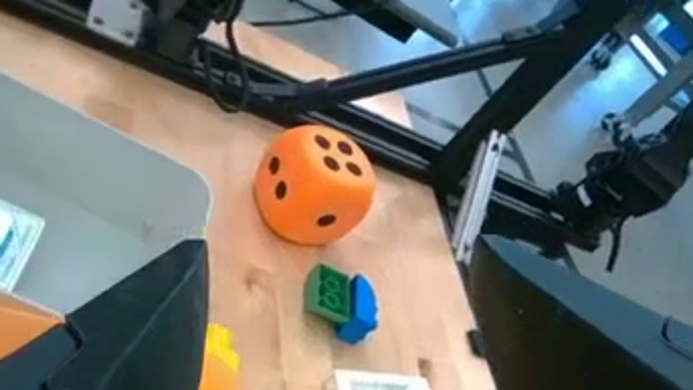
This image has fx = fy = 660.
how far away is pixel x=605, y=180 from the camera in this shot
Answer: ~89.8 cm.
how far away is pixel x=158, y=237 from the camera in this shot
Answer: ~48.1 cm.
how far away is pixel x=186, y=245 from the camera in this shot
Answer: ~10.1 cm.
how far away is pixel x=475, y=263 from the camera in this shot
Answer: ~10.7 cm.
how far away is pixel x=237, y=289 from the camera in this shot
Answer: ~52.0 cm.
